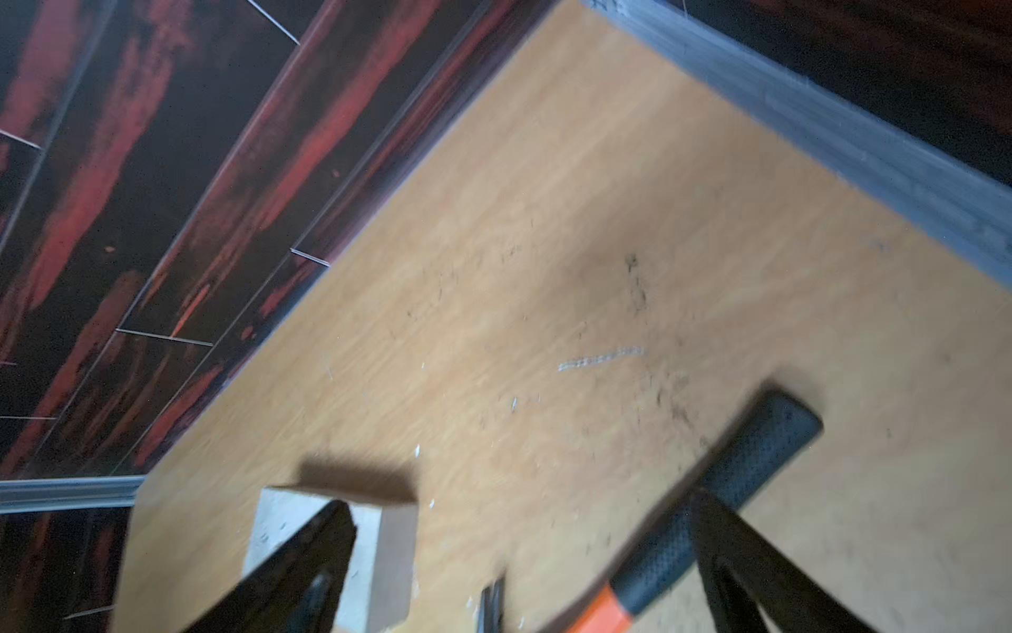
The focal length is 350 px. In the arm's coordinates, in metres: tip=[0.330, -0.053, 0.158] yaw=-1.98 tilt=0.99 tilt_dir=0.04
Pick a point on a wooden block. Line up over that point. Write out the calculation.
Wooden block: pixel (374, 605)
Spot straight below the gripper: (653, 492)
Error right in the image ~ -0.201 m
Error up in the image ~ -0.079 m
Image right, in the arm's axes = (cos(yaw), sin(yaw)) = (cos(-1.98), sin(-1.98)) = (-0.398, -0.917)
Image up, in the arm's axes = (-sin(yaw), cos(yaw)) = (0.917, -0.398)
Move = error right * image right + error up * image up = -0.201 * (-0.398, -0.917) + (-0.079) * (0.917, -0.398) = (0.008, 0.216) m
New position = tip + move = (0.330, -0.053) + (0.008, 0.216) = (0.338, 0.163) m
Length of the move = sqrt(0.008**2 + 0.216**2) = 0.216 m
Lined up to begin with (within 0.02 m)? 0.216 >= 0.02, so no
